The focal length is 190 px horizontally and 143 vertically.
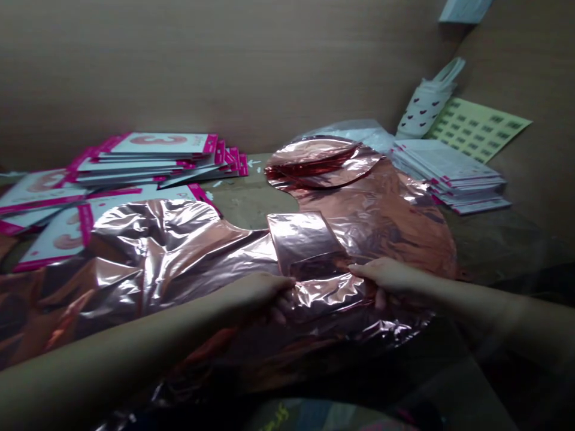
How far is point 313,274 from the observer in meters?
0.289

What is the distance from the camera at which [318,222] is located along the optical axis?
356 mm

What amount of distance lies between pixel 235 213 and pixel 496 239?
51.3 centimetres

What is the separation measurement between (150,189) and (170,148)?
0.123m

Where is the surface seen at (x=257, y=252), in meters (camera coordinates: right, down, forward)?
(-0.049, 0.085, 0.339)

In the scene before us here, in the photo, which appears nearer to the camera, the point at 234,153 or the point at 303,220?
the point at 303,220

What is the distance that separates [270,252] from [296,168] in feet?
0.974

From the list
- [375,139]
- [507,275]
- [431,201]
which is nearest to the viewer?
[507,275]

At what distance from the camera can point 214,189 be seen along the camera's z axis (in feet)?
1.562

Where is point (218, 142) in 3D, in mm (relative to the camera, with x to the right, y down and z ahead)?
(-172, -245, 517)

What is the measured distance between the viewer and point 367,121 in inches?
20.85

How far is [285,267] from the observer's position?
299mm

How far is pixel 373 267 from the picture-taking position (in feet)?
0.850

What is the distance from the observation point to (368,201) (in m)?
0.420

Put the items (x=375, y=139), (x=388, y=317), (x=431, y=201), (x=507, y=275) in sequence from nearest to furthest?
(x=388, y=317)
(x=507, y=275)
(x=431, y=201)
(x=375, y=139)

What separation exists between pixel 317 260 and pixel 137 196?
39.3cm

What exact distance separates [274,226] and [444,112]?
59.8 centimetres

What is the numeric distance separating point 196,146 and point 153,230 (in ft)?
0.834

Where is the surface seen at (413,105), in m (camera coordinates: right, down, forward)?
(0.326, -0.377, 0.459)

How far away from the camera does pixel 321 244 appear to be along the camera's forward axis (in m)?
0.328

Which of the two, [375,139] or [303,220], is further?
[375,139]

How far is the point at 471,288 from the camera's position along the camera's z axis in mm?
177
